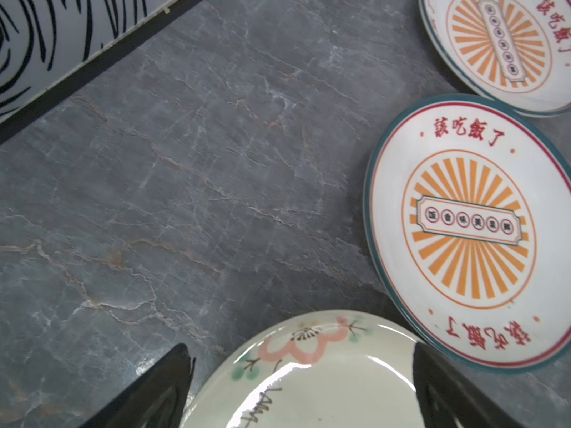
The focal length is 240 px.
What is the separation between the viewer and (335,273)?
17.5 centimetres

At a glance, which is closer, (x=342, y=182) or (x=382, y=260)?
(x=382, y=260)

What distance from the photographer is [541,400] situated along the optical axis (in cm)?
16.7

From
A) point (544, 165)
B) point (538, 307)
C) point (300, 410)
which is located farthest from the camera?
point (544, 165)

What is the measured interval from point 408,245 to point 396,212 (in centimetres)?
2.5

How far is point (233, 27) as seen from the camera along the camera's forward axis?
0.216m

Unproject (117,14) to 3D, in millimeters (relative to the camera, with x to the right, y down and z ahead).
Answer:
(-143, -160, 221)

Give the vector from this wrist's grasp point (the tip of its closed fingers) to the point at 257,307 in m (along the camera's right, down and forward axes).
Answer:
(-0.025, 0.008, 0.072)

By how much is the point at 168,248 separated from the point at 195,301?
0.126 feet

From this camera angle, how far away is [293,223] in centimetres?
18.0

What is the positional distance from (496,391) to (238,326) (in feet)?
0.644

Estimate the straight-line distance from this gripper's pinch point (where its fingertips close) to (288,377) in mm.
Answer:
72

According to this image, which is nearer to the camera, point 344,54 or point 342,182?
point 342,182

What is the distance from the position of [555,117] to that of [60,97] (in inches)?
17.57

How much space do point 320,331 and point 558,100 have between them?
304 mm

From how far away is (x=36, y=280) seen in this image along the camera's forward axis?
0.523 feet

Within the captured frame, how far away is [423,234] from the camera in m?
0.182

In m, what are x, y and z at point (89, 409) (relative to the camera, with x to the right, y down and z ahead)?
(-0.112, 0.106, 0.146)

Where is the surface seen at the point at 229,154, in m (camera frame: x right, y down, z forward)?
(-0.042, -0.042, 0.188)

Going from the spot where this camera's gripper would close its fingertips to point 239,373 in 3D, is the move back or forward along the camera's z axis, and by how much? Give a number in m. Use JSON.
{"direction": "forward", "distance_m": 0.047}

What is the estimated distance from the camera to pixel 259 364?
145mm

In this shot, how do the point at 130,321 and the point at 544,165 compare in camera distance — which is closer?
the point at 130,321

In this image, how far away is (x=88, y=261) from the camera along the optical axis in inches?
6.46

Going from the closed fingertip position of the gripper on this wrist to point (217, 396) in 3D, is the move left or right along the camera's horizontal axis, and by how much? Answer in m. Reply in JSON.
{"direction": "left", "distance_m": 0.044}

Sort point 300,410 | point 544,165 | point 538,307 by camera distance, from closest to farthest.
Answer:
point 300,410
point 538,307
point 544,165

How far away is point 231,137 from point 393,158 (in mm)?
128

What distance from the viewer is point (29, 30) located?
0.652 feet
